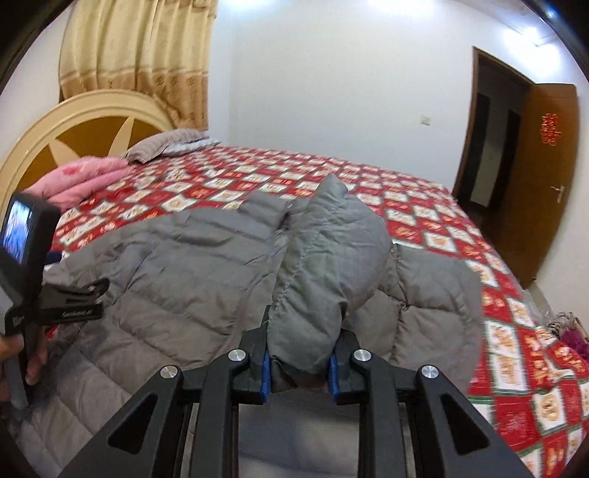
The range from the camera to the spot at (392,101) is 156.3 centimeters.
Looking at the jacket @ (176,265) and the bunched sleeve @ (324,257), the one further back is the jacket.
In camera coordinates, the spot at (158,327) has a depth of 19.8 centimeters.
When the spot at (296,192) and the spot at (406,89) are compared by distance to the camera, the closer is the spot at (296,192).
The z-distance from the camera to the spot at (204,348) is 19.0 centimeters.
